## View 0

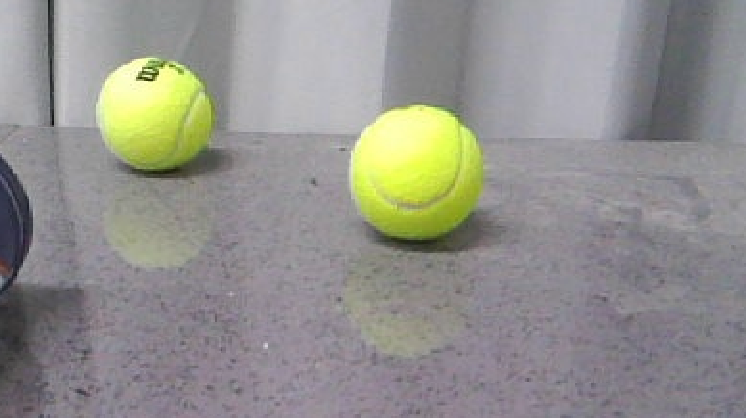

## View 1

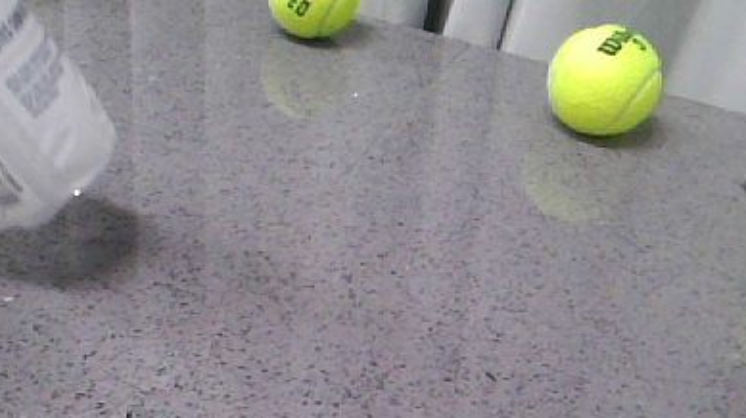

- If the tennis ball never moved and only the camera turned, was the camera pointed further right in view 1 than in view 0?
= no
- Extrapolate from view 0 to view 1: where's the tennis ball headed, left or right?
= right
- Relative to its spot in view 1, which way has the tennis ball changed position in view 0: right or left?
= left
